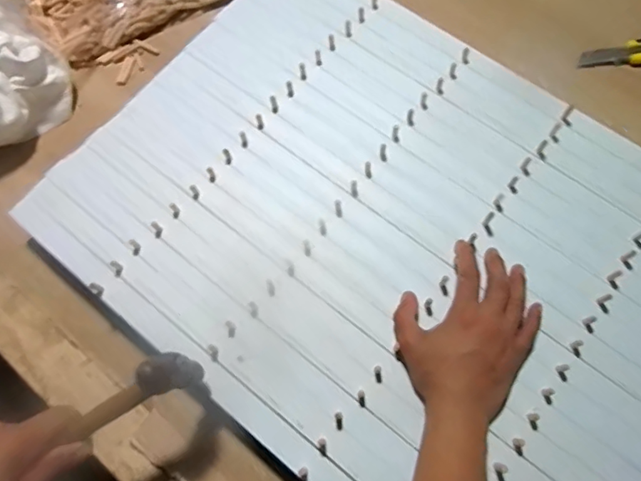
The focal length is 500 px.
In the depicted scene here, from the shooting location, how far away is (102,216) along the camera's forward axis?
515 millimetres

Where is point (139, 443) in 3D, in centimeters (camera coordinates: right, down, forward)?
(-17.3, 19.5, 48.8)

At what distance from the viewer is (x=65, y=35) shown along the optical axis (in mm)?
629

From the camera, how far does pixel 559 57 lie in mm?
594

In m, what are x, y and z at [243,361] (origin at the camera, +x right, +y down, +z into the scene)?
(-0.070, 0.110, 0.457)

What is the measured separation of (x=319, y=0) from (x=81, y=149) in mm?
314

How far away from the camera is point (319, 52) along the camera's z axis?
1.838 ft

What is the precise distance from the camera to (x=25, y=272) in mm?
558

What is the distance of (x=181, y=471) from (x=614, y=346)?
41.8cm

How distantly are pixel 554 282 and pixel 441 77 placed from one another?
0.248m

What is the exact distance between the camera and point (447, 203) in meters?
0.497

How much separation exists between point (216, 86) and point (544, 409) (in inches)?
18.05

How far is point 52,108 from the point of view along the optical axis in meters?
0.609

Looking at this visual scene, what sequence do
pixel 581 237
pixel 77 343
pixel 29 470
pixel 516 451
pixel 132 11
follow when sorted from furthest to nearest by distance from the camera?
pixel 132 11 > pixel 77 343 > pixel 581 237 > pixel 516 451 > pixel 29 470

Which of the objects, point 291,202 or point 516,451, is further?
point 291,202

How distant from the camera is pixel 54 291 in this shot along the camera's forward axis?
549 millimetres

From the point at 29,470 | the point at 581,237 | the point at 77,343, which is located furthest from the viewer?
the point at 77,343

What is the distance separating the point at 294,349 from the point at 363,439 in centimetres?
10.0

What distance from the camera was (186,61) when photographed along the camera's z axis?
0.570 metres

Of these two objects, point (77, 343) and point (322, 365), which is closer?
point (322, 365)

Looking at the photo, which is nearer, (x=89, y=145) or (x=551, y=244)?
(x=551, y=244)

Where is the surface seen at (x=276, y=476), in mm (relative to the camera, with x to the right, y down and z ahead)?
(-41, 221, 467)

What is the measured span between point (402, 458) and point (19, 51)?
0.587m
